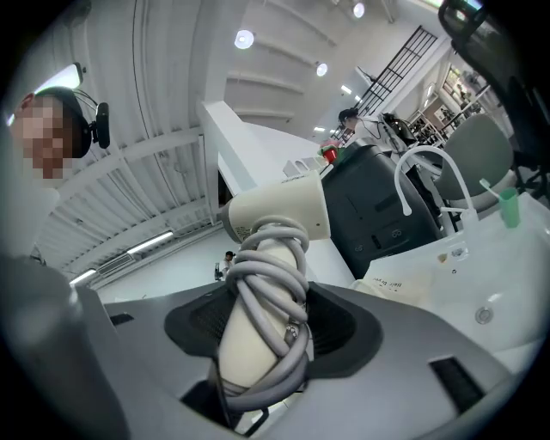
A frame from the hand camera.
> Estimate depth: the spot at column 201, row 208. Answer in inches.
It's roughly 122.0 in from the lens.
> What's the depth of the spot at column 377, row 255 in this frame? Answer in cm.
Roughly 59.5 cm from the viewpoint.
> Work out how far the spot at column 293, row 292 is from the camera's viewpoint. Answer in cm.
The spot at column 293, row 292 sits about 8.3 cm away.
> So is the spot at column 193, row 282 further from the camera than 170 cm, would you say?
yes
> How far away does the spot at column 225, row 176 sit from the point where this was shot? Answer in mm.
Roughly 1927 mm.
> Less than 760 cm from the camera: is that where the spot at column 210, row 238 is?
yes
